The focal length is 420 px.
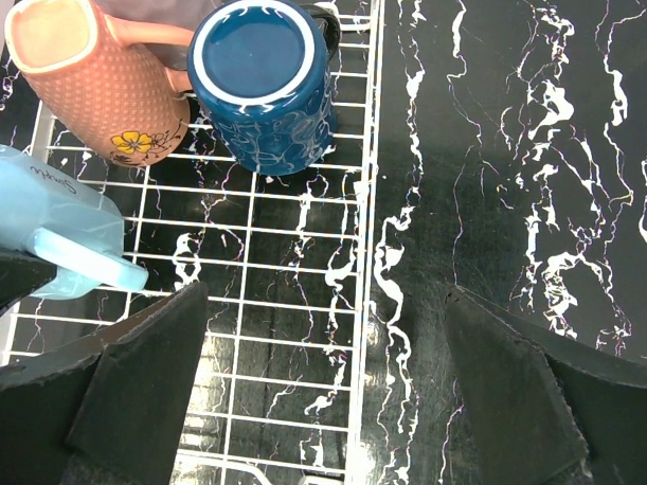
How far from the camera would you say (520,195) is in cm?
34.6

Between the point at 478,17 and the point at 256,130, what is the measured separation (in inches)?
10.46

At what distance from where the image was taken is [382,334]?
0.332 m

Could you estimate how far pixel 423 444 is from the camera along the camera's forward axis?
315mm

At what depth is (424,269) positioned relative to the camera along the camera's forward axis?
0.339 metres

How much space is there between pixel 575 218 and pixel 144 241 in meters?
0.364

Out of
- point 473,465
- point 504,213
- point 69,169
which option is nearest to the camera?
point 473,465

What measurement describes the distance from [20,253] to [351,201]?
0.758ft

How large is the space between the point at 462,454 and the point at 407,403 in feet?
0.181

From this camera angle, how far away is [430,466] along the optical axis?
31.2 cm

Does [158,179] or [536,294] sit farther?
[158,179]

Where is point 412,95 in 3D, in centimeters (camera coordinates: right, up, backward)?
(7.9, 13.0, -36.7)

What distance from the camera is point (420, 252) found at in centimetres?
34.2

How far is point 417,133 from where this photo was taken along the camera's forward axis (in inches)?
14.19

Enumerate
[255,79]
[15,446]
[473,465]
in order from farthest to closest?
[473,465]
[255,79]
[15,446]

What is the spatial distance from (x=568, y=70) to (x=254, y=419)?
40.1 cm

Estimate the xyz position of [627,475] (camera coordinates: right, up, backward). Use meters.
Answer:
(0.045, -0.035, -0.061)

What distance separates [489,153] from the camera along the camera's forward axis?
1.161 ft

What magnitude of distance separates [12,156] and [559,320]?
382mm

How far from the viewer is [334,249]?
0.346m

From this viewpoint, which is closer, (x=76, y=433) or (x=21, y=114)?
(x=76, y=433)

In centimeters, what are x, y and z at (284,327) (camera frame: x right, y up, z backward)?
(-3.2, -6.9, -33.7)
